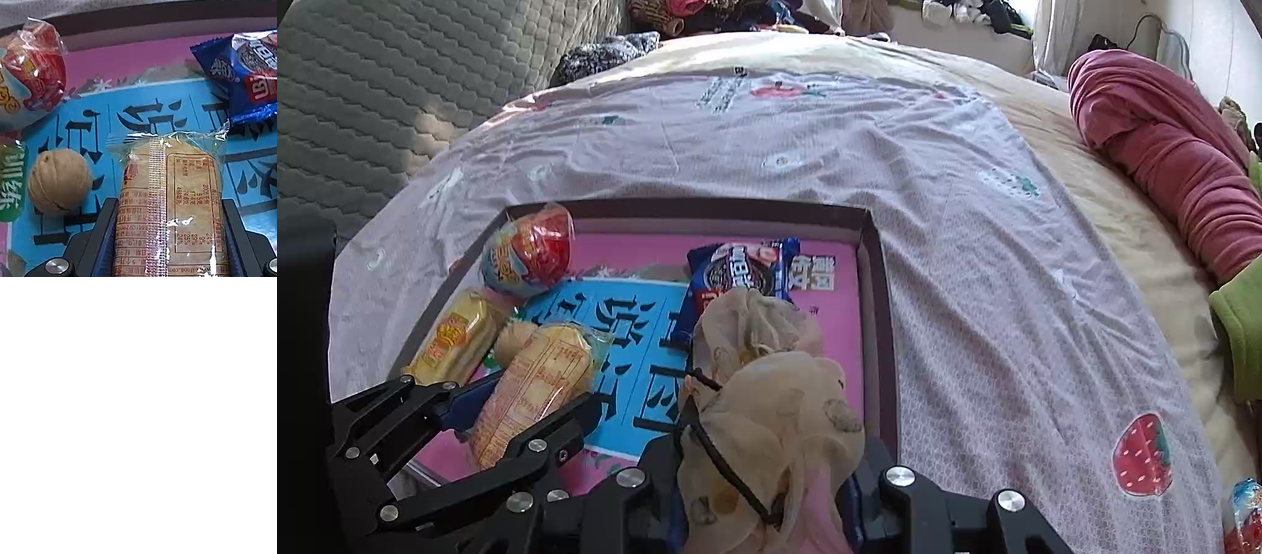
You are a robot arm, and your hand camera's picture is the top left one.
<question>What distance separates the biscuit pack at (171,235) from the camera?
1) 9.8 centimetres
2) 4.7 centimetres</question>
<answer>1) 9.8 centimetres</answer>
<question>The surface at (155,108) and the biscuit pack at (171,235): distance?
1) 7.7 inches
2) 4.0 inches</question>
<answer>2) 4.0 inches</answer>
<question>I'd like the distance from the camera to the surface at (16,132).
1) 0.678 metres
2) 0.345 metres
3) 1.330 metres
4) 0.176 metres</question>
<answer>4) 0.176 metres</answer>
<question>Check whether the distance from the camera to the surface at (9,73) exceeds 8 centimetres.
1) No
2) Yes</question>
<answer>2) Yes</answer>
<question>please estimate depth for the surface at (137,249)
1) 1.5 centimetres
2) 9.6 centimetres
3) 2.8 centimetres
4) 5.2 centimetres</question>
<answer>2) 9.6 centimetres</answer>
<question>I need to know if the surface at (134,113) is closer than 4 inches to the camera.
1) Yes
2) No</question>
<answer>2) No</answer>
